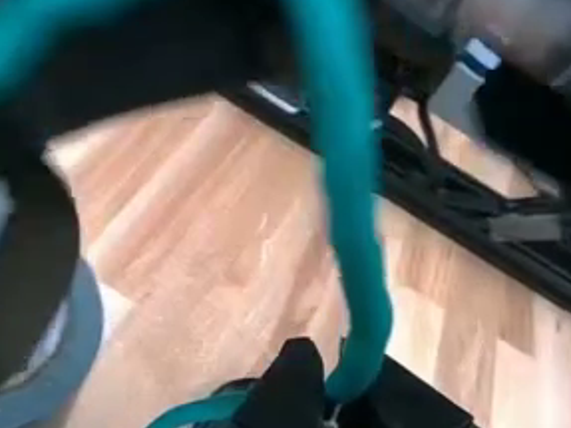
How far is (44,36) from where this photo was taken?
9.2 centimetres

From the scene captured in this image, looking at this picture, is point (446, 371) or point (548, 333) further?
point (548, 333)

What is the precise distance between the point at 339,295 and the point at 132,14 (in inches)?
13.26

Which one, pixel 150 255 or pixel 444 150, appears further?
pixel 444 150

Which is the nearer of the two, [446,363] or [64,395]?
[64,395]

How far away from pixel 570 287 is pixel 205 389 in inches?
13.30

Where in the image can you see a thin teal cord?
(331, 134)

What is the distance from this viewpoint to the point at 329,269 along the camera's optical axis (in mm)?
433

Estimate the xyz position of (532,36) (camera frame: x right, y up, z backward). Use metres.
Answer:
(0.035, 0.025, -0.095)

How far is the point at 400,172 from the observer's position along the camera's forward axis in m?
0.522

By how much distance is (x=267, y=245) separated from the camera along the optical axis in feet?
1.381

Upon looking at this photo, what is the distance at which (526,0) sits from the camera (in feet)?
0.302

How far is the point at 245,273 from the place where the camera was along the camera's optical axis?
394mm

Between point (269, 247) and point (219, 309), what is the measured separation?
6.9 cm

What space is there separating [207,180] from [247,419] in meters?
0.374

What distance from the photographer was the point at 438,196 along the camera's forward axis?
52.2 cm

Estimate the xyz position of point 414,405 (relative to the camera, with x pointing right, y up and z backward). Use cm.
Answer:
(1.5, -2.3, -7.6)

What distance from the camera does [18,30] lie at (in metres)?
0.090
